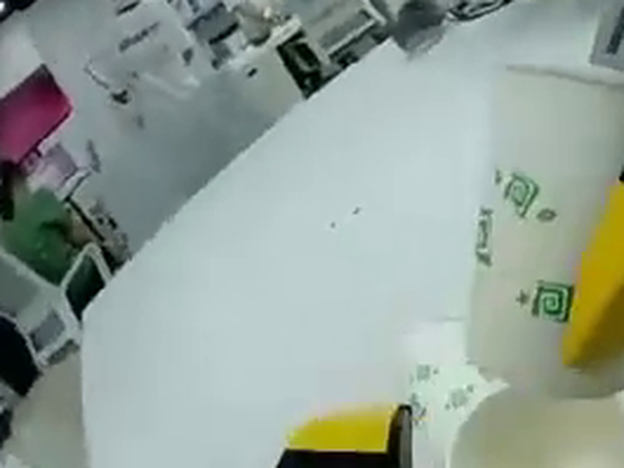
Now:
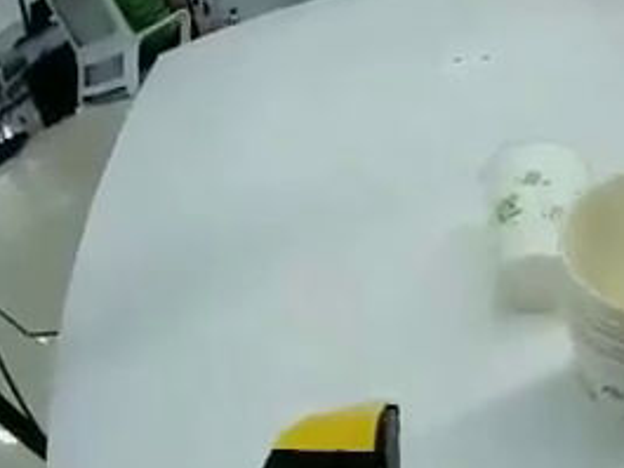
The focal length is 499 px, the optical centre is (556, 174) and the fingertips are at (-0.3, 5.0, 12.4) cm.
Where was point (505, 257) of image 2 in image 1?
[442, 446]
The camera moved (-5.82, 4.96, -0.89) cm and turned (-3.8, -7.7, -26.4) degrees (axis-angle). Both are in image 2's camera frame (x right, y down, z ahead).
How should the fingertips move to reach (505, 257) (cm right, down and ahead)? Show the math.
In image 1: (442, 446)
Lens distortion: too large to triangulate
Depth ~ 26.3 cm
Right of the camera = (x - centre x) * depth / focal length = (505 - 556) * 26.3 / 499 = -2.7 cm
Down from the camera = (y - centre y) * depth / focal length = (257 - 174) * 26.3 / 499 = 4.4 cm
From the fingertips = (right, down, depth) - fingertips = (-2.7, 4.4, 26.3) - (-0.3, 5.0, 12.4) = (-2.4, -0.6, 13.9) cm
Would the fingertips close on that exact spot? no
